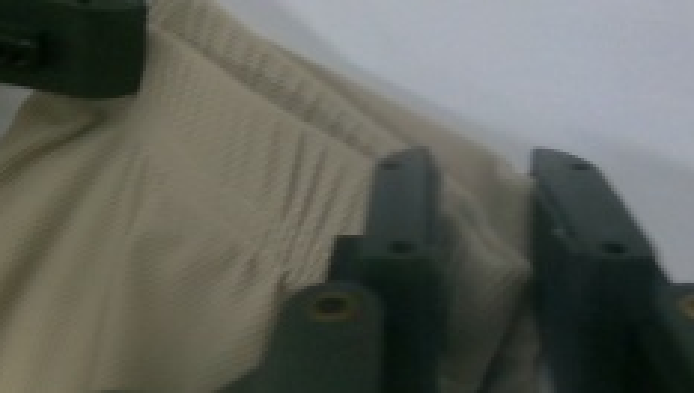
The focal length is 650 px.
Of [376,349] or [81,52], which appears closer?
[376,349]

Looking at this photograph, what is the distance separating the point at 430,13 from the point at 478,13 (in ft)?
0.037

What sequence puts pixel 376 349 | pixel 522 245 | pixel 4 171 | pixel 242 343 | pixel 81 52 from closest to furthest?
pixel 376 349 → pixel 522 245 → pixel 242 343 → pixel 81 52 → pixel 4 171

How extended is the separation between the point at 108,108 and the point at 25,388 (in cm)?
6.7

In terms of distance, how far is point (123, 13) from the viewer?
0.475 feet

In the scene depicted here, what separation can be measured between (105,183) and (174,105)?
2.6cm

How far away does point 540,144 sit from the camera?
0.111 m

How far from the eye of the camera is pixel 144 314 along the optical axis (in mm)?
129

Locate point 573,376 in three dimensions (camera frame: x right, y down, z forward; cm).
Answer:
(2.7, 2.2, 7.6)

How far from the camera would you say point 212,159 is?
14.1 centimetres

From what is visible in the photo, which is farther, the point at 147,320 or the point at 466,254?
the point at 147,320

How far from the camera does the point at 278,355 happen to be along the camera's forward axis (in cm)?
6.4

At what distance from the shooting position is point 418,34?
0.140 meters

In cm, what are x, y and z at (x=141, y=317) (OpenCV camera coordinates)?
(-3.8, 2.3, 12.9)

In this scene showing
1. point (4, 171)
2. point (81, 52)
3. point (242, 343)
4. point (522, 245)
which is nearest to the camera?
point (522, 245)

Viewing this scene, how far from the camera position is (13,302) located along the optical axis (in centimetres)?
15.4

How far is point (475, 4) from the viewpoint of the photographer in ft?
0.450

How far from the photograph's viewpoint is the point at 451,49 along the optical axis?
135 millimetres

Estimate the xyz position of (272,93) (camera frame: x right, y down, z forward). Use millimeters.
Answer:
(-15, -22, 138)

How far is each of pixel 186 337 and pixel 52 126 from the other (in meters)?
0.083

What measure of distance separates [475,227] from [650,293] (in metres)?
0.031

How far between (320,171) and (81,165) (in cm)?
7.1

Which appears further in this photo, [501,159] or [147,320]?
[147,320]
